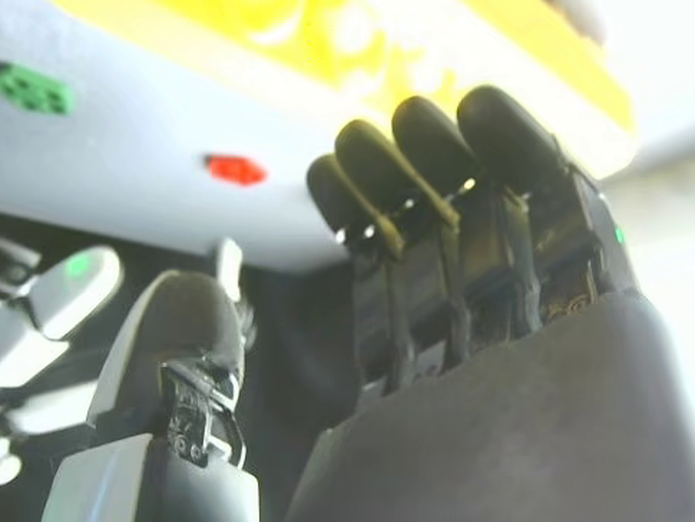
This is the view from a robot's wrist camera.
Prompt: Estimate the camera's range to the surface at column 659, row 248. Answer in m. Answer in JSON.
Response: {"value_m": 0.328}

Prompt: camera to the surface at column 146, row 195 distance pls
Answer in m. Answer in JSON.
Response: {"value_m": 0.517}

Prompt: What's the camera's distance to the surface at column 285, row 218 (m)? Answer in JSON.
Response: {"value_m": 0.529}

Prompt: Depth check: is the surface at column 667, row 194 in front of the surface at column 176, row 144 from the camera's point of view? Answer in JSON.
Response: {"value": true}

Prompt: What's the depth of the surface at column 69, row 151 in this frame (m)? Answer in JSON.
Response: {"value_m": 0.432}

